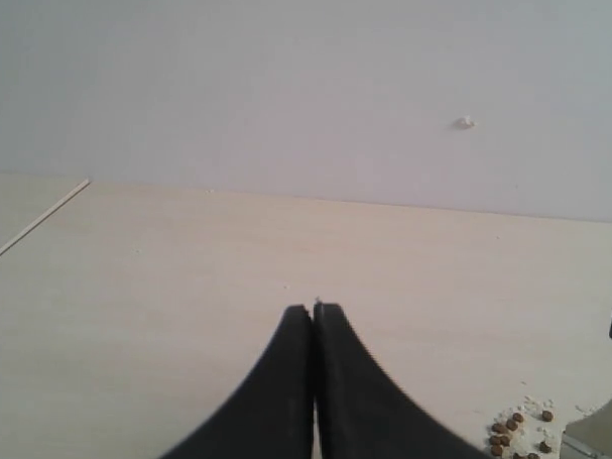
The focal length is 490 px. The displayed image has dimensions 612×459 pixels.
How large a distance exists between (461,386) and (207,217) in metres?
0.38

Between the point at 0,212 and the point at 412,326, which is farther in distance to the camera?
the point at 0,212

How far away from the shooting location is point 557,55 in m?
0.57

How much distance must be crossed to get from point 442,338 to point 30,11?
0.60 metres

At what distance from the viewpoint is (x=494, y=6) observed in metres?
0.55

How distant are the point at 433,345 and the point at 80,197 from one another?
503 mm

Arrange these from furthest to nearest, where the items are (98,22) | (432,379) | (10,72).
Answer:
(10,72) > (98,22) > (432,379)

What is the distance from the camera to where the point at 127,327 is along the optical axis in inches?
17.82

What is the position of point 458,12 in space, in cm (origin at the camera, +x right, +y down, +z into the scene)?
(17.2, -24.5, 55.6)

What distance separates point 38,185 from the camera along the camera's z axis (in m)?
0.71

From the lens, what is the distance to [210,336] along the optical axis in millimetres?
445

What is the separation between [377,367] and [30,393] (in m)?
0.38

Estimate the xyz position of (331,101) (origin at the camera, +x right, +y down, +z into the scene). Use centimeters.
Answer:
(3.2, -16.3, 62.6)

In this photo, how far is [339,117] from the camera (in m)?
0.64

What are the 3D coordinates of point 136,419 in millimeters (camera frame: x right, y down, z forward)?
(-121, 135, 365)

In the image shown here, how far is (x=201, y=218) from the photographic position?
2.105ft

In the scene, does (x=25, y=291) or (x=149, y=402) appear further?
(x=25, y=291)

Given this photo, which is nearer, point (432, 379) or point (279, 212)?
point (432, 379)

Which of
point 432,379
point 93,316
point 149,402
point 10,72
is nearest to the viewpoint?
point 149,402

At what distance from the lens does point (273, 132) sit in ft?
2.15

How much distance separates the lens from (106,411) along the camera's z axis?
0.37m

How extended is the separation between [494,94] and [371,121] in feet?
0.50
